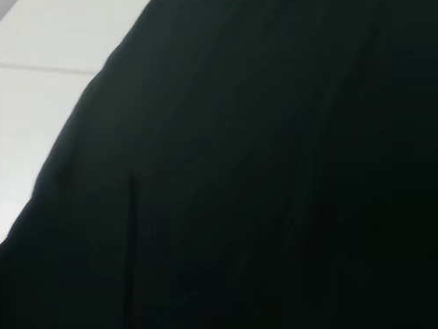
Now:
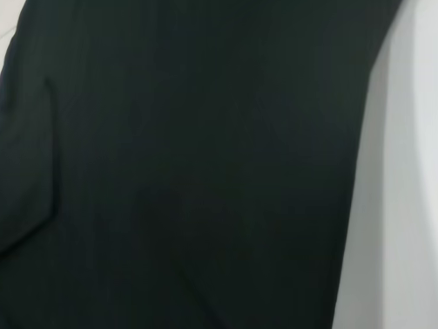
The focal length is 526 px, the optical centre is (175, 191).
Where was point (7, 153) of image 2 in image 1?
[37, 254]
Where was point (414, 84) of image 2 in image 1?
out of view
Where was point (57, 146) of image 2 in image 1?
[116, 311]
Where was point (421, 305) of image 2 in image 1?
out of view
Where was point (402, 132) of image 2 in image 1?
out of view
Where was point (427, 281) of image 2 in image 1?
out of view
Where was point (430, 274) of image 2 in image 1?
out of view
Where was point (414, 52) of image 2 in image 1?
out of view
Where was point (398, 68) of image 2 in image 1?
out of view
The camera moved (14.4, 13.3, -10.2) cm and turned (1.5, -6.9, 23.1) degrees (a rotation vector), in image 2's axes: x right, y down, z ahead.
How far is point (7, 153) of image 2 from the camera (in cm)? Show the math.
Match in image 1: (37, 254)
Lens distortion: small
Without the rotation = (37, 254) rotated by (-1.5, 6.9, -23.1) degrees = (138, 302)
Disparity in y = 302 - 153 = 149 px
Pixels from centre = 302 - 191 = 111 px
Depth = (focal length * move down - pixels from centre * move ahead) / disparity = (526 * 13.3 - 111 * (-10.2)) / 149 = (6995.8 - (-1132.2)) / 149 = 8128 / 149 = 54.6 cm
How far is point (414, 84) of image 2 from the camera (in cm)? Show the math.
Match in image 1: out of view, so can't triangulate
Estimated depth ≈ 24.4 cm
